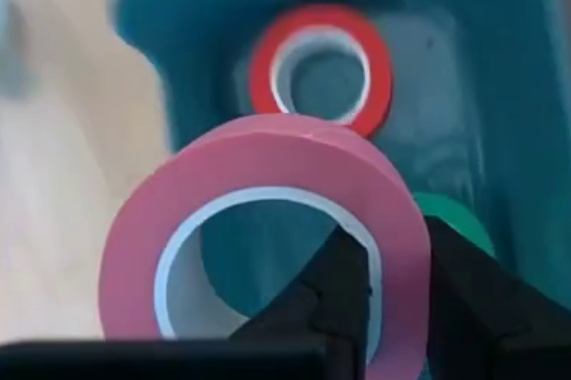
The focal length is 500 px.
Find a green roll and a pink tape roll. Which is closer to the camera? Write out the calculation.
Green roll: pixel (432, 202), depth ≈ 20.9 cm
Pink tape roll: pixel (293, 150), depth ≈ 8.9 cm
Compare the depths: 8.9 < 20.9
Closer: pink tape roll
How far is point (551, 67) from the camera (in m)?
0.158
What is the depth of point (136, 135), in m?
0.247
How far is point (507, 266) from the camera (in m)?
0.216
